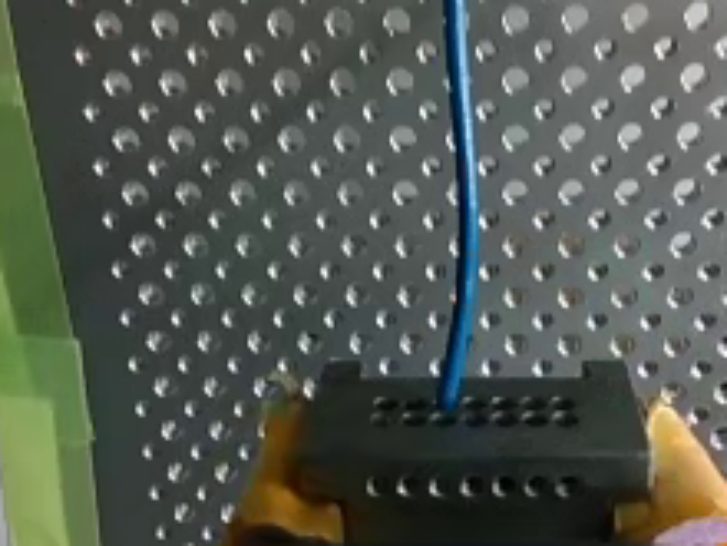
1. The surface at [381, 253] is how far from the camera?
Approximately 37.0 cm
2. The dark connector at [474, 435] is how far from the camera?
Approximately 12.0 cm
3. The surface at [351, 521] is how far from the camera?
Approximately 12.3 cm
